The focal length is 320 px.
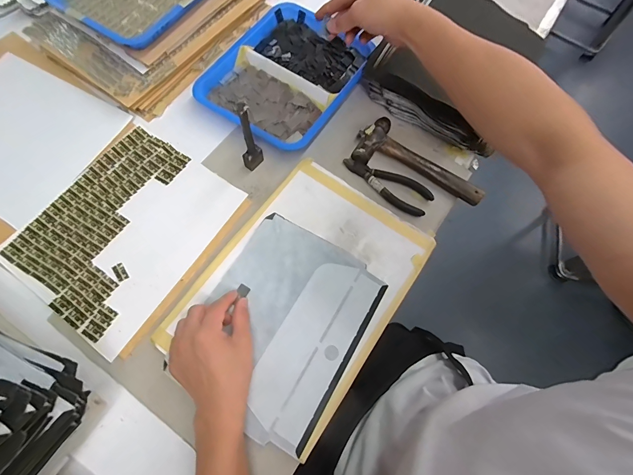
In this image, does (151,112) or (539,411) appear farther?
(151,112)

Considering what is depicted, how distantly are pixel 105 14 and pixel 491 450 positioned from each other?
78.0 centimetres

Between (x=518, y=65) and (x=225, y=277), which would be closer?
(x=518, y=65)

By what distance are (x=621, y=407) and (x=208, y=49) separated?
27.34 inches

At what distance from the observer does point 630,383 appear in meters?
0.220

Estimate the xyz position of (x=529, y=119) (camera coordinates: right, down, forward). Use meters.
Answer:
(0.226, -0.125, 0.345)

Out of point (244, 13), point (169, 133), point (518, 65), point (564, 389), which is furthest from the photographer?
point (244, 13)

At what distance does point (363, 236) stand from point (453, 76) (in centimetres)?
22.8

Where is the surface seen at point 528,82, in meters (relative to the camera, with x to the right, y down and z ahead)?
(0.223, -0.164, 0.344)

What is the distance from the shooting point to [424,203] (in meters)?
0.498

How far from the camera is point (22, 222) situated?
452mm

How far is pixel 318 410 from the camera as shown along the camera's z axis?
0.382m

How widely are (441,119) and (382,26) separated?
0.528ft

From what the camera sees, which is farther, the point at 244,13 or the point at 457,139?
the point at 244,13

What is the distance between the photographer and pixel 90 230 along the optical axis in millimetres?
454

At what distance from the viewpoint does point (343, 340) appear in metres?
0.410

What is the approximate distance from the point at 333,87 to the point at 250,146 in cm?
19.9

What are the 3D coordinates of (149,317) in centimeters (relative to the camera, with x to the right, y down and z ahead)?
(-21.8, 10.4, 41.2)

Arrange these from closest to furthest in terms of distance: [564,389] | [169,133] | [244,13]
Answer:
[564,389] → [169,133] → [244,13]

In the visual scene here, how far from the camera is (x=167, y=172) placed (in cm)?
49.6

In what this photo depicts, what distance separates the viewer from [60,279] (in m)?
0.427

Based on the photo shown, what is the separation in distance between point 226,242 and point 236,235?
18 millimetres

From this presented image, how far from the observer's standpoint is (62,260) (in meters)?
0.435
